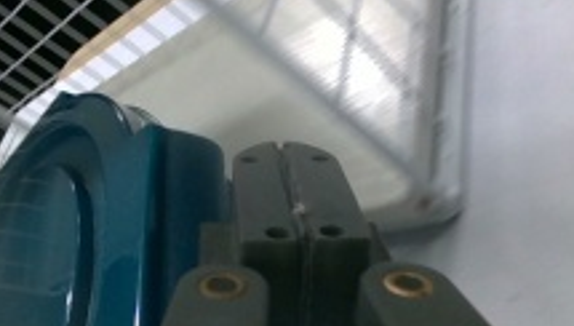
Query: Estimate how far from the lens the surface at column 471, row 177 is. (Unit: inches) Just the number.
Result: 6.3
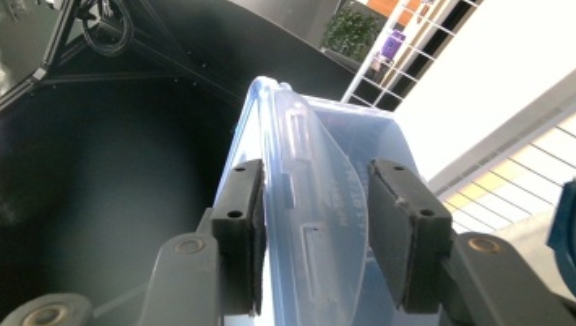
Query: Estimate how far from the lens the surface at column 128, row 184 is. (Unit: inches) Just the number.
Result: 56.5
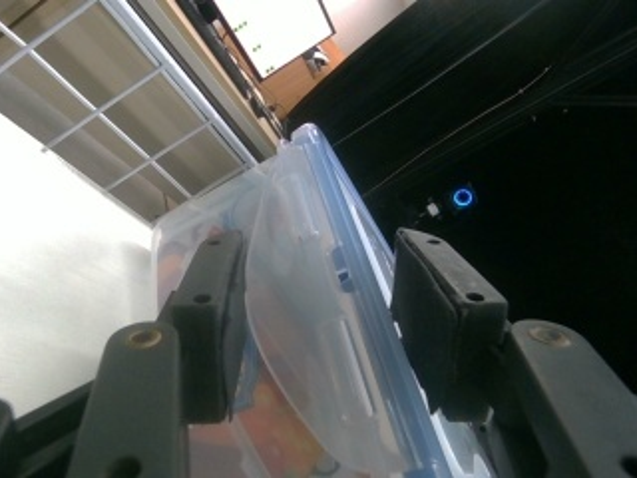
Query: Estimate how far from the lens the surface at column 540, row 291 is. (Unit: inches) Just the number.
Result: 49.8
